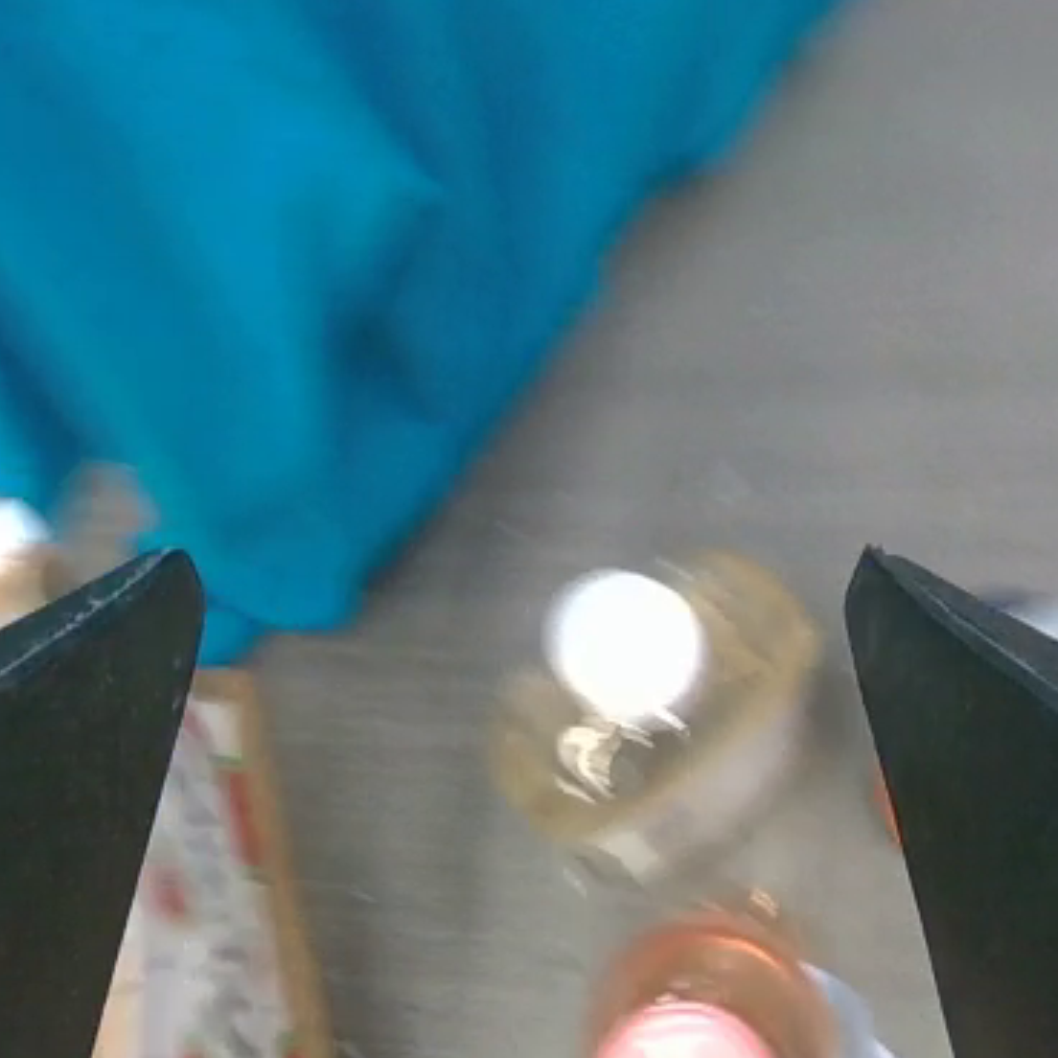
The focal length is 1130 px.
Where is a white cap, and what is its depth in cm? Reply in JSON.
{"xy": [639, 671], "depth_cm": 24.3}
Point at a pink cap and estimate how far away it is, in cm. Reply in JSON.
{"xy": [694, 1047], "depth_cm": 18.9}
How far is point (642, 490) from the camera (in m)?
0.46
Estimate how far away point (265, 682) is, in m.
0.46
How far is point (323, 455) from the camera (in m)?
0.29
